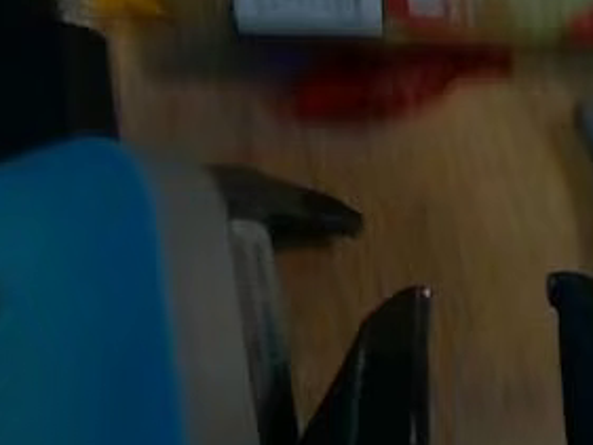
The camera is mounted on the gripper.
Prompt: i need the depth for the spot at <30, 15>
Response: 12.8 cm

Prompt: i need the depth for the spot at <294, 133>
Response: 23.9 cm

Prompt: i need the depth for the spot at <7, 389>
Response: 8.8 cm

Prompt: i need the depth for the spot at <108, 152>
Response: 9.0 cm

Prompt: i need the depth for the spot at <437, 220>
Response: 23.3 cm

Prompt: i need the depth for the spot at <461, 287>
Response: 22.8 cm

